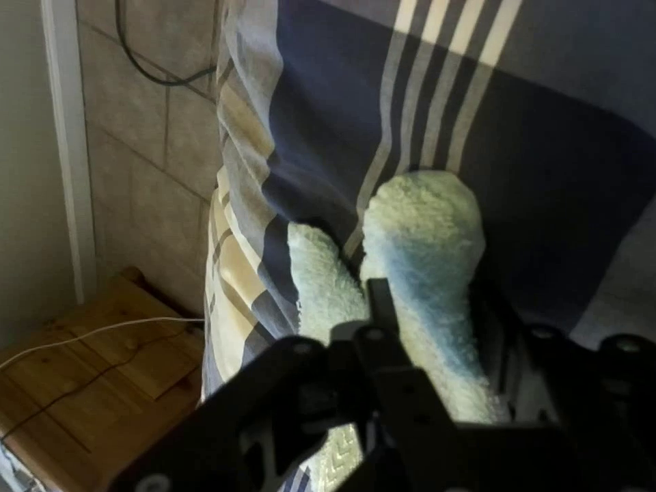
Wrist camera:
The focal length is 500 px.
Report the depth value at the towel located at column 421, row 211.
Roughly 168 mm from the viewpoint.
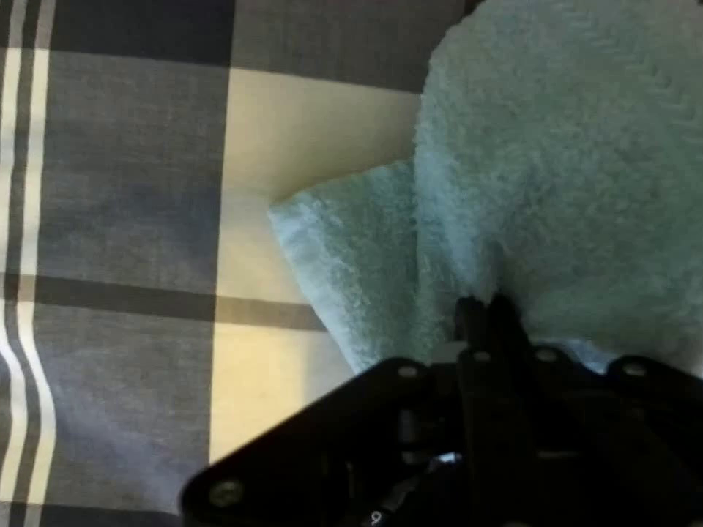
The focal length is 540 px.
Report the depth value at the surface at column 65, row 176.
Roughly 182 mm from the viewpoint.
